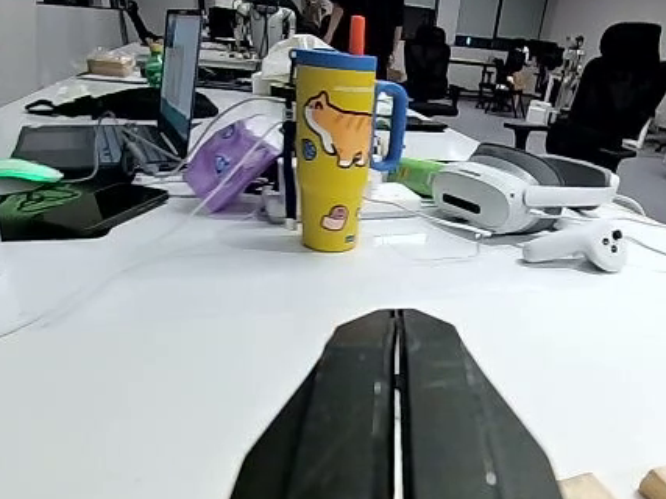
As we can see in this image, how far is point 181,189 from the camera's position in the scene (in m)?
0.726

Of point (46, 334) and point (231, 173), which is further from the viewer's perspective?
point (231, 173)

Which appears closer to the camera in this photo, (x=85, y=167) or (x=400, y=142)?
(x=400, y=142)

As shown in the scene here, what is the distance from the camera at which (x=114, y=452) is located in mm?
274

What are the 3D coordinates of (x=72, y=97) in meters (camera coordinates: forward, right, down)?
(1.184, -0.579, -0.337)

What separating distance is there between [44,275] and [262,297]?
7.96 inches

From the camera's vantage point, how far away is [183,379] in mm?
335

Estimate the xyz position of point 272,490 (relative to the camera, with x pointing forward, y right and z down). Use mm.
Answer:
(56, -7, 29)

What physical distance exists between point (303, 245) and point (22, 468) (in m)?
0.349

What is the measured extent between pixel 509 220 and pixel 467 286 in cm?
14.6

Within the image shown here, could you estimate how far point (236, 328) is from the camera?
0.397 m

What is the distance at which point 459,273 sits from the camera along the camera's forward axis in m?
0.510

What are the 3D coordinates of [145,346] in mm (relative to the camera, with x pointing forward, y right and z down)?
(370, -139, 74)

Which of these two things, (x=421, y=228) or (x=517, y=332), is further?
(x=421, y=228)

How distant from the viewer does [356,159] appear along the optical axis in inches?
20.35

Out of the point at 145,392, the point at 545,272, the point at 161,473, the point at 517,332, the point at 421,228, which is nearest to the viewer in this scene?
the point at 161,473

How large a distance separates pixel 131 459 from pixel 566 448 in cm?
25.9

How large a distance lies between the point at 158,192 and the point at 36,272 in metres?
0.230

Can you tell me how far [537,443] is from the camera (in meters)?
0.057

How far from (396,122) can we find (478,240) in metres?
0.184

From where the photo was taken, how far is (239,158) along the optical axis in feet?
2.058

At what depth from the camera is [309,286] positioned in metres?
0.470

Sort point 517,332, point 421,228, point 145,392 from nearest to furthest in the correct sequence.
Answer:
1. point 145,392
2. point 517,332
3. point 421,228
